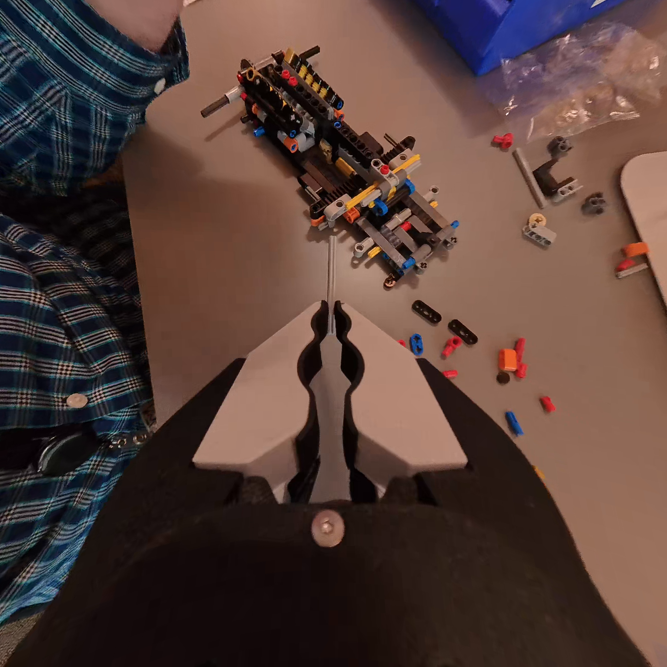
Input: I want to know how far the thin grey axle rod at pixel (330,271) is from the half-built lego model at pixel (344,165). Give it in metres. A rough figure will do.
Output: 0.12
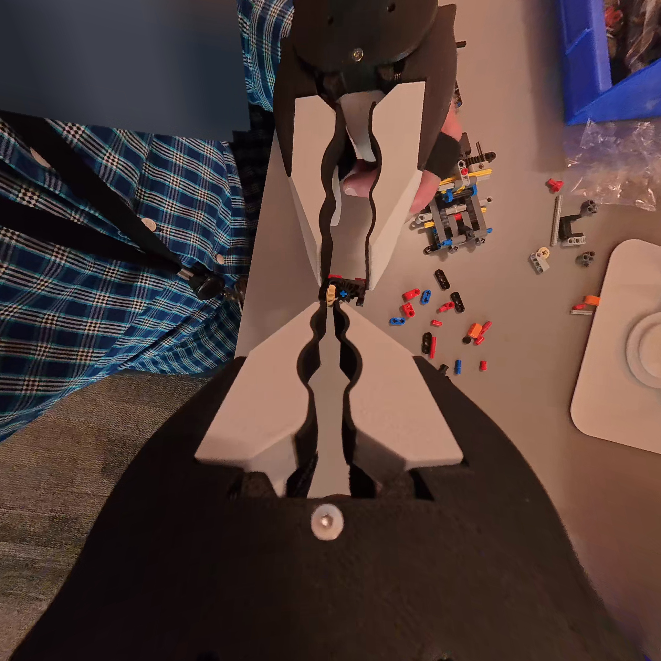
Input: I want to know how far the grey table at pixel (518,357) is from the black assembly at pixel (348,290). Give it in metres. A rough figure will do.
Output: 0.26
